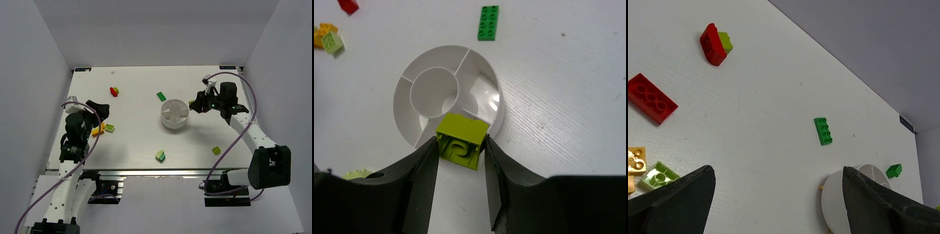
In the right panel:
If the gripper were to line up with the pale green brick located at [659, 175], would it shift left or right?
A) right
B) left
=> B
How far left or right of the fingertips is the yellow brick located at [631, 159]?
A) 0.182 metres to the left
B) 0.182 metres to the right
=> A
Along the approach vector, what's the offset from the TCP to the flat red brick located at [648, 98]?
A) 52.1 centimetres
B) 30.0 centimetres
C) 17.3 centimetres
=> C
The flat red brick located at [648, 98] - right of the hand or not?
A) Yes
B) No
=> B
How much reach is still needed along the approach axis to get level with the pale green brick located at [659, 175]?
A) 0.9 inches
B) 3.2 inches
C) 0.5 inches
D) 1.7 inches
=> B
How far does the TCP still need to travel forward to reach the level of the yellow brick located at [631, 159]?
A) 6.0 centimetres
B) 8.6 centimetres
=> B
